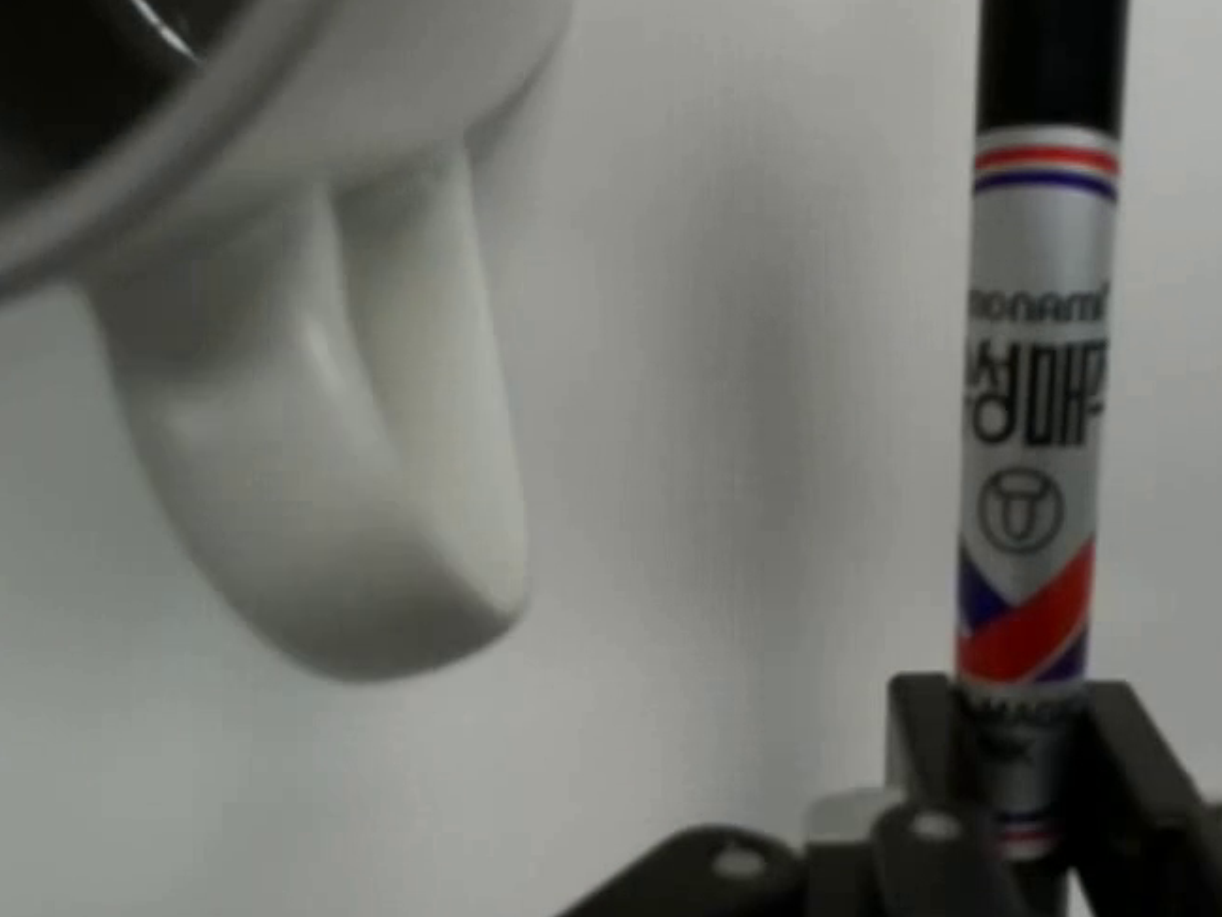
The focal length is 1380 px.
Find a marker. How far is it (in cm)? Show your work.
Location: (1019, 684)
Edges: (964, 387), (1105, 395)
Size in pixels = sqrt((1105 - 964)**2 + (395 - 387)**2) = 141 px
Actual size ~ 1.5 cm
Depth = focal length * actual size / size in pixels = 1380 * 1.5 / 141 = 14.7 cm
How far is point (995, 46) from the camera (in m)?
0.141
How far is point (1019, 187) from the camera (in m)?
0.141
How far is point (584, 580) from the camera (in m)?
0.211
